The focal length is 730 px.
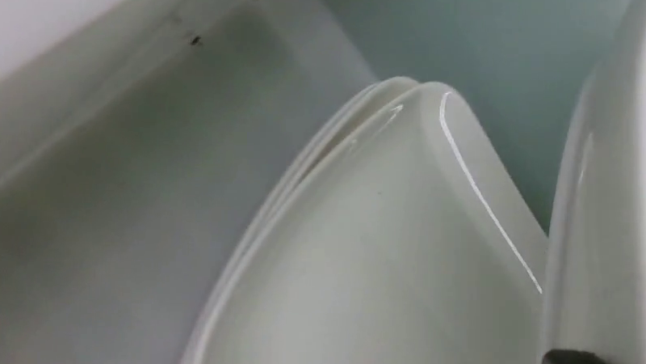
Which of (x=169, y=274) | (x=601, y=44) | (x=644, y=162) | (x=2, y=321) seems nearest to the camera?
(x=644, y=162)

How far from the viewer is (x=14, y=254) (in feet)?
0.752

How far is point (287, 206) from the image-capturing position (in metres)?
0.257

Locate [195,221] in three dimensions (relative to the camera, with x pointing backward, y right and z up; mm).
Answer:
(-280, -49, -15)

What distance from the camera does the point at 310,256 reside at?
0.858ft

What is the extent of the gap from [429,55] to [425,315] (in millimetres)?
142

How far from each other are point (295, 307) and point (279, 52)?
0.458ft

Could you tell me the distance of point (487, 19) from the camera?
1.158 feet

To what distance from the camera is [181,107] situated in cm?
29.3

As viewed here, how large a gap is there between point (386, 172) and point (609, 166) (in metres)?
0.180

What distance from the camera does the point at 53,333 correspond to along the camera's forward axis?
0.753ft

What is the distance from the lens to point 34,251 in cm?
23.4

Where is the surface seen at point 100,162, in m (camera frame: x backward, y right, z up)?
(-0.261, -0.078, 0.007)

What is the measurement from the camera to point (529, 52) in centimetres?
35.3

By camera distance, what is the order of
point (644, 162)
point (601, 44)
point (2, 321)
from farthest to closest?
1. point (601, 44)
2. point (2, 321)
3. point (644, 162)

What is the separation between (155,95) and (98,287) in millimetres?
81

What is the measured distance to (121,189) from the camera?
26.3cm

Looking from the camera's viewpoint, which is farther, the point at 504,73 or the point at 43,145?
the point at 504,73

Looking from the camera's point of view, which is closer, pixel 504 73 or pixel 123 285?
pixel 123 285

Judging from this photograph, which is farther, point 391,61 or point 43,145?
point 391,61

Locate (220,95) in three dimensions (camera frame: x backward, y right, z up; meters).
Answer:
(-0.309, -0.043, 0.036)

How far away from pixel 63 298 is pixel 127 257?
0.028m

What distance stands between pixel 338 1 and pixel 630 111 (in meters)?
0.272
